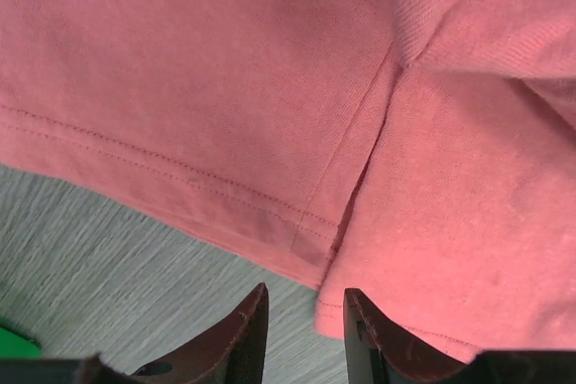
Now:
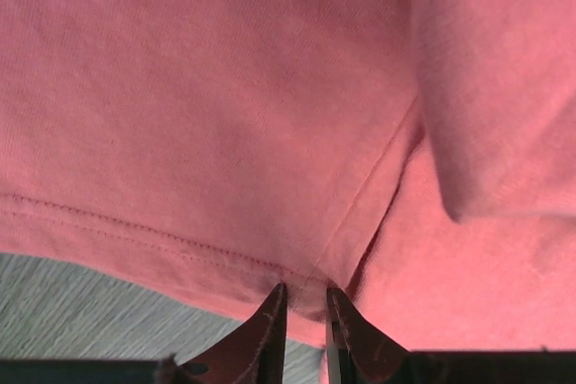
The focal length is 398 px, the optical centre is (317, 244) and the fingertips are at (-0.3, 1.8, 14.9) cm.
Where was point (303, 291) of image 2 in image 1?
[299, 227]
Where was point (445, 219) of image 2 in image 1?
[429, 153]
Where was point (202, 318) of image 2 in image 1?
[207, 257]
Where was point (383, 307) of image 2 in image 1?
[374, 245]
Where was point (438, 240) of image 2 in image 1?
[423, 175]
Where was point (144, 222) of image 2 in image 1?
[159, 150]
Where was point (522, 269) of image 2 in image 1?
[502, 209]
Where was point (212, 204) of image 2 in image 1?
[219, 133]
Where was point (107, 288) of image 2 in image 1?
[123, 222]
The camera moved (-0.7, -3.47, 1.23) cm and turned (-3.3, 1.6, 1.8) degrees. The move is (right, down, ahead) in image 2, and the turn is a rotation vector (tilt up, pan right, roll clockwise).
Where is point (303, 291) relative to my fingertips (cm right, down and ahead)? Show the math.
Match in image 1: (299, 227)
Lens distortion: small
Without the rotation = (299, 227) rotated by (3.3, -1.6, -1.8) degrees = (287, 205)
Shift in y = 205 − 291 = -86 px
Pixels from centre = 205 − 244 = -39 px
Depth = (focal length × move down − pixels from centre × move ahead) ÷ shift = (398 × (-3.47) − (-39) × 1.23) ÷ (-86) = (-1381.06 − (-47.97)) ÷ (-86) = -1333.09 ÷ (-86) = 15.5 cm
Right of the camera = (x − centre x) × depth ÷ focal length = (303 − 317) × 15.5 ÷ 398 = -0.5 cm
Down from the camera = (y − centre y) × depth ÷ focal length = (291 − 244) × 15.5 ÷ 398 = 1.8 cm
From the fingertips = (right, down, depth) − fingertips = (-0.5, 1.8, 15.5) − (-0.3, 1.8, 14.9) = (-0.2, 0.0, 0.6) cm
Would the fingertips close on that exact spot? yes
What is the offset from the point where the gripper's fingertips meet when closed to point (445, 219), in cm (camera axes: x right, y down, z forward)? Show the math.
Match in image 1: (429, 153)
Lens distortion: small
Without the rotation = (429, 153) rotated by (3.3, -1.6, -1.8) degrees = (415, 126)
Shift in y = 126 − 219 = -93 px
Pixels from centre = 126 − 244 = -118 px
Depth = (focal length × move down − pixels from centre × move ahead) ÷ shift = (398 × (-3.47) − (-118) × 1.23) ÷ (-93) = (-1381.06 − (-145.14)) ÷ (-93) = -1235.92 ÷ (-93) = 13.3 cm
Right of the camera = (x − centre x) × depth ÷ focal length = (445 − 317) × 13.3 ÷ 398 = 4.3 cm
Down from the camera = (y − centre y) × depth ÷ focal length = (219 − 244) × 13.3 ÷ 398 = -0.8 cm
From the fingertips = (right, down, depth) − fingertips = (4.3, -0.8, 13.3) − (-0.3, 1.8, 14.9) = (4.6, -2.6, -1.6) cm
Would the fingertips close on that exact spot? no
